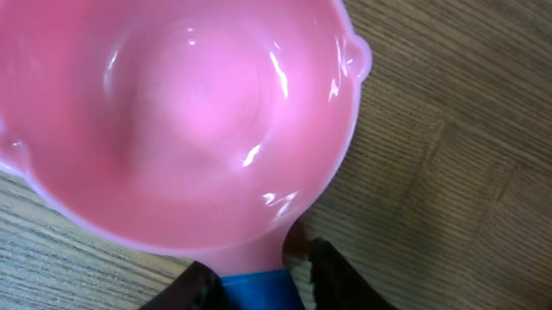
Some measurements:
From the camera, which is not to the left of the other, the blue handle at x=263, y=291 or the pink plastic scoop at x=178, y=100? The blue handle.
To move the pink plastic scoop at x=178, y=100 off the picture by the shortest route, should it be slid left or right? Left.
